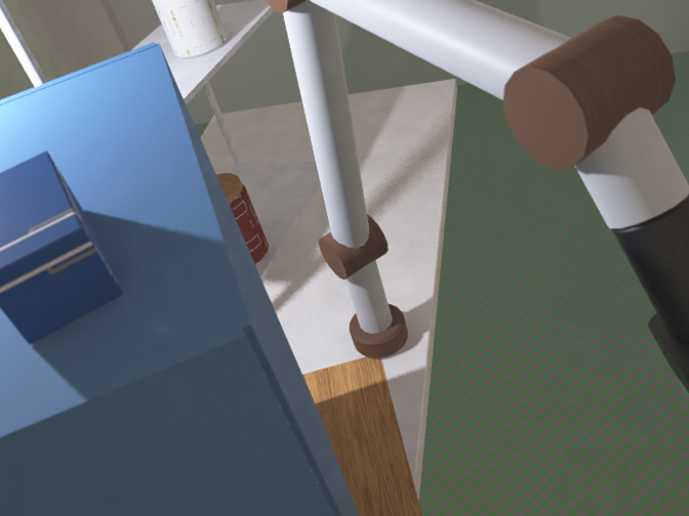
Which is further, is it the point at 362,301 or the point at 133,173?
the point at 362,301

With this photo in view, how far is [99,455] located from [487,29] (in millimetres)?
298

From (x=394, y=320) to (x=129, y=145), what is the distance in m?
0.534

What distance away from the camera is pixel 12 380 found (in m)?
0.267

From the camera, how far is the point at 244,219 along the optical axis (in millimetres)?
1030

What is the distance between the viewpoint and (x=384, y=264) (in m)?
1.023

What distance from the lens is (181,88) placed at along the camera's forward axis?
34.83 inches

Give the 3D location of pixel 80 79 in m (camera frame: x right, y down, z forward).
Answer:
(-0.208, -0.141, 0.520)

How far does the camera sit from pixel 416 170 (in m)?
1.194

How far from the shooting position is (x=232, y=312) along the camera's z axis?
266 millimetres

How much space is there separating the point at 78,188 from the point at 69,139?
7.4 centimetres

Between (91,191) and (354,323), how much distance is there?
55.7 cm

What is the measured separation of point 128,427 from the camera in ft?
0.857

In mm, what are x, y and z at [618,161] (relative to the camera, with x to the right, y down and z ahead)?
(138, -49, 342)

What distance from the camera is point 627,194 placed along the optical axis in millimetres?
345

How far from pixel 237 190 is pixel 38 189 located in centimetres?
70.9

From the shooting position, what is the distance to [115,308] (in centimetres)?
28.6

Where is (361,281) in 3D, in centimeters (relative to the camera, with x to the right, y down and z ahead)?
(2.0, 2.8, 81.1)

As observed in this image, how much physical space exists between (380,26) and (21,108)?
0.282 m
